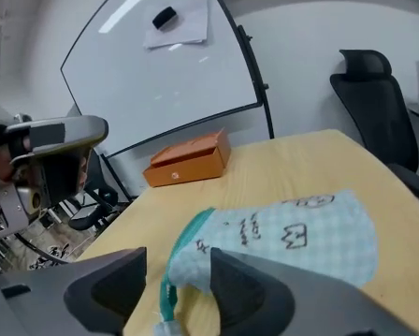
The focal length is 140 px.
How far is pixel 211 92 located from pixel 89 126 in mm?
581

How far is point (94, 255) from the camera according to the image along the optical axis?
0.198 m

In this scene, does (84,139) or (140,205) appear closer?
(84,139)

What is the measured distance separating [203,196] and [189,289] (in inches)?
7.38

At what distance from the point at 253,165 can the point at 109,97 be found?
90.0 cm

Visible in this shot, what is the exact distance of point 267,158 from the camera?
0.357 meters

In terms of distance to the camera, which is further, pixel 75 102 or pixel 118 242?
pixel 75 102

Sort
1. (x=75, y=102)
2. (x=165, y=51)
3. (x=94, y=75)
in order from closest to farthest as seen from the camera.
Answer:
1. (x=165, y=51)
2. (x=94, y=75)
3. (x=75, y=102)

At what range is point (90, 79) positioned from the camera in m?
0.642

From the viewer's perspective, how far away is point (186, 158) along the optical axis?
1.323 ft

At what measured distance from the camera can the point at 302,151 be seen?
33.0 centimetres

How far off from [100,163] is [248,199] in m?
1.518

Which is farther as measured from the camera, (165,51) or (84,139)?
(165,51)

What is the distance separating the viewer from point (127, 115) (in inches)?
28.93

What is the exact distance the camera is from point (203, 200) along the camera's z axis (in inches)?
11.08

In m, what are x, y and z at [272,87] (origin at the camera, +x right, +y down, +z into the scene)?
(0.376, -0.461, 0.761)

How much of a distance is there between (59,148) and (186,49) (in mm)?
651

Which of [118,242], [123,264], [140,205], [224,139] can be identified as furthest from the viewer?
[224,139]

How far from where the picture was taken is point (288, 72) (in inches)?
27.49

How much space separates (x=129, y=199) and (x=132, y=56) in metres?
1.131

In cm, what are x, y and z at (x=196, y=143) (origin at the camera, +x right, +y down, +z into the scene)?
(-3.9, -7.8, 44.8)

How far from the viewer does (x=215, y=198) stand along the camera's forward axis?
27.6 cm

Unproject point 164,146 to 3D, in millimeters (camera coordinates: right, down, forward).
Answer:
(-370, -183, 1120)
